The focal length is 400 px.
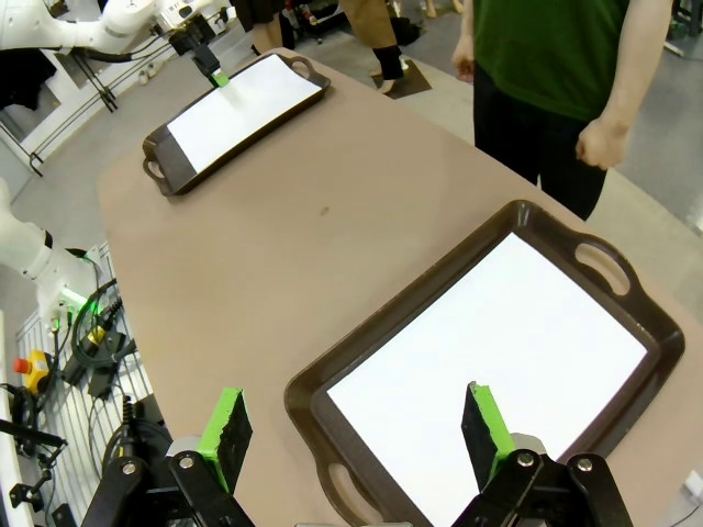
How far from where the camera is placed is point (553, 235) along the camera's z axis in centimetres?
44.3

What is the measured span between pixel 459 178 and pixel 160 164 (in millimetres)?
624

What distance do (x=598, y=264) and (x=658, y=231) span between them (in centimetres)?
127.9

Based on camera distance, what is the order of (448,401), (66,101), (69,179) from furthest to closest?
(66,101) → (69,179) → (448,401)

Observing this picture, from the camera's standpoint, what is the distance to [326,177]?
61.4cm

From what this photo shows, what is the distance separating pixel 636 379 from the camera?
0.339 metres

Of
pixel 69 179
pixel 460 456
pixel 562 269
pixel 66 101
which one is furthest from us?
pixel 66 101

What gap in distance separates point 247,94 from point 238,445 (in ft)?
2.819

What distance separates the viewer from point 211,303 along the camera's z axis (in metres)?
0.550

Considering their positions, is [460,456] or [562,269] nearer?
[460,456]

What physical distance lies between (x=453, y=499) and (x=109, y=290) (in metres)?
0.850

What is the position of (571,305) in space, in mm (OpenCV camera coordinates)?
(249, 35, 403)

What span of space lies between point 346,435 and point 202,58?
30.09 inches

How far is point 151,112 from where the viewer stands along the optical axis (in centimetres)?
303.4

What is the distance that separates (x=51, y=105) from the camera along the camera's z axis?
321.5 cm

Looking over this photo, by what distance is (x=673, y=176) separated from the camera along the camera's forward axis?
1.352 metres

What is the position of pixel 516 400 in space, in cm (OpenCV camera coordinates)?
(16.9, 12.9, 37.1)

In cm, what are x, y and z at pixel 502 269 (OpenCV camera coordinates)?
(17.8, -0.7, 45.0)

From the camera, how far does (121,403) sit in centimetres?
66.9

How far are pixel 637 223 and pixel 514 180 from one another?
3.978 ft

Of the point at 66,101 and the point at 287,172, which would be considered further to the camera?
the point at 66,101

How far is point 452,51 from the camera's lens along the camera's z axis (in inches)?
85.85

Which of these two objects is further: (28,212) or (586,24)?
(28,212)
